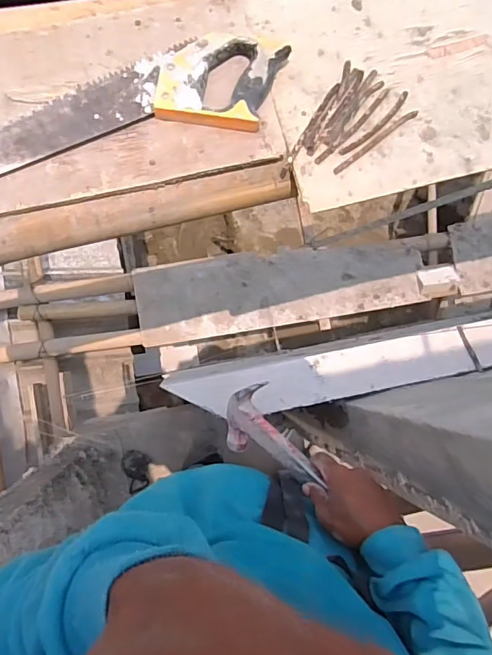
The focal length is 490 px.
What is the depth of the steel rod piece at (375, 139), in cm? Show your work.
Opposite edges: (333, 172), (415, 111)
Real size ≈ 12.3 cm
Size in pixels = √((415 − 333)² + (172 − 111)²) = 102 px
Depth = focal length × real size / size in pixels = 490 × 12.3 / 102 = 59.1 cm
